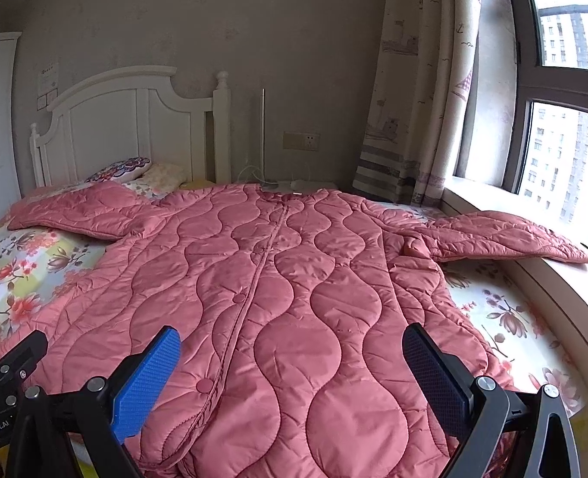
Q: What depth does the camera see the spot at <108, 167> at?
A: around 107.9 cm
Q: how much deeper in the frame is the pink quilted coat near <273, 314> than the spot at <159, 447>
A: around 12.6 cm
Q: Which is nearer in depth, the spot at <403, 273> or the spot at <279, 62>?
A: the spot at <403, 273>
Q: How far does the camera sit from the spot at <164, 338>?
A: around 9.1 cm
